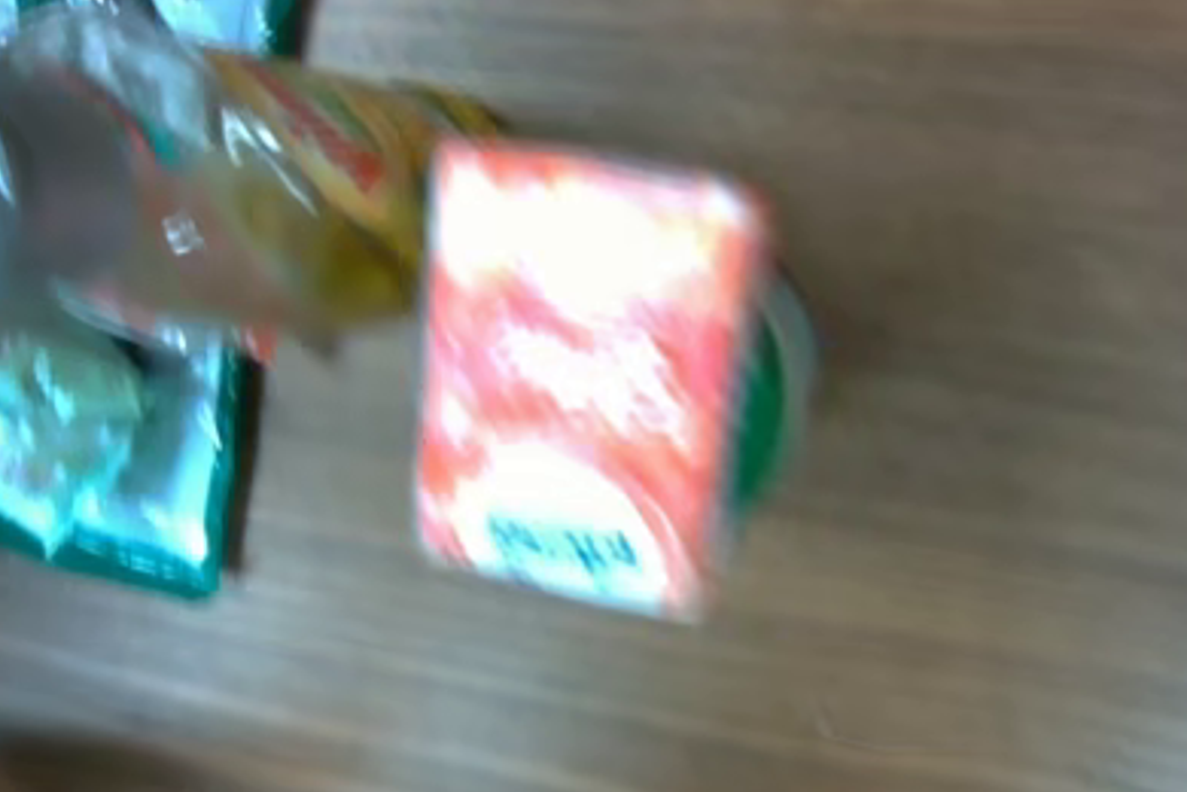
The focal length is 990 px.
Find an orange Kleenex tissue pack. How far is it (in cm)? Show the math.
Position in the image: (601, 251)
Edge pixels: (559, 592), (607, 159)
Size in the image = √((607 - 559)² + (592 - 159)²) = 436 px
Physical size ≈ 7.5 cm
Distance from the camera = focal length · physical size / size in the image = 990 · 7.5 / 436 = 17.0 cm
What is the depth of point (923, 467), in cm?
26.5
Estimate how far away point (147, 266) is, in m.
0.150
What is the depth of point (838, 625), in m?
0.283
